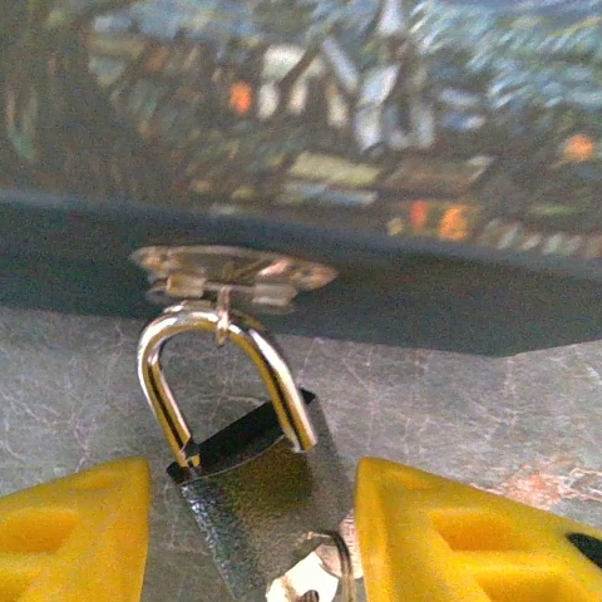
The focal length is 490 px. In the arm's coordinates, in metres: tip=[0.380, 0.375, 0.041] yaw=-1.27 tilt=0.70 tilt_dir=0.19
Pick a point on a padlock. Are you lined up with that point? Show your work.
Padlock: at (264, 485)
Where the gripper would land if lowered vertically: (255, 481)
Offset right in the image ≈ 0.001 m
Offset up in the image ≈ 0.000 m
Image right, in the arm's axes = (cos(yaw), sin(yaw)) = (cos(-1.27), sin(-1.27)) = (0.296, -0.955)
Image up, in the arm's axes = (-sin(yaw), cos(yaw)) = (0.955, 0.296)
Move = offset right * image right + offset up * image up = 0.001 * (0.296, -0.955) + 0.000 * (0.955, 0.296) = (0.000, -0.001) m
Target = tip + move = (0.380, 0.375) + (0.000, -0.001) = (0.380, 0.374) m
Distance to move = sqrt(0.000^2 + (-0.001)^2) = 0.001 m
Lined up (within 0.02 m)? 0.001 < 0.02, so yes
